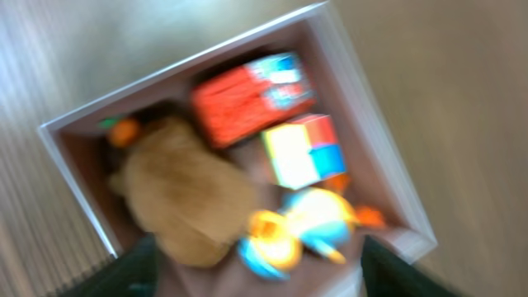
(1) How far should I advance the hand so its fingertips are level with the brown plush? Roughly is fine. Don't use digits.
Solution: seventy-seven millimetres
(2) Relative to my gripper, is the brown plush on the left or the right?
Solution: left
